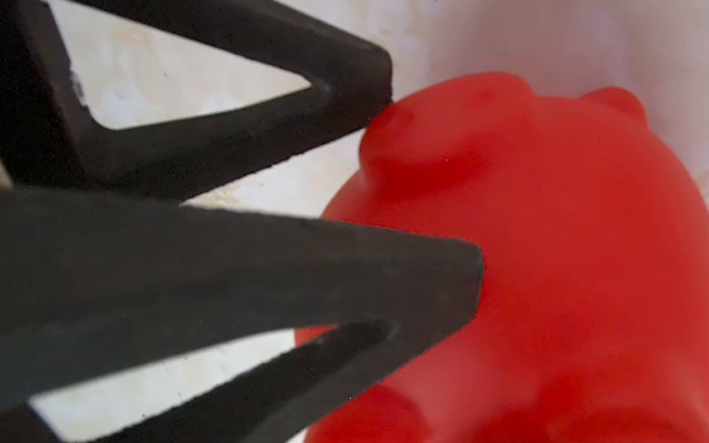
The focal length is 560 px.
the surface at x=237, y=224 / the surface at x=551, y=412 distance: 2 inches
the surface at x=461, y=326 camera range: 4 inches
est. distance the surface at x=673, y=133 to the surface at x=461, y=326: 4 inches
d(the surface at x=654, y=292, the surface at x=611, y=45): 4 inches
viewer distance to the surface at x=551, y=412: 3 inches
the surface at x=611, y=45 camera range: 6 inches
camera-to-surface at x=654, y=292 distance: 3 inches
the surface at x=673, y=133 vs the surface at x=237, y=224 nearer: the surface at x=237, y=224
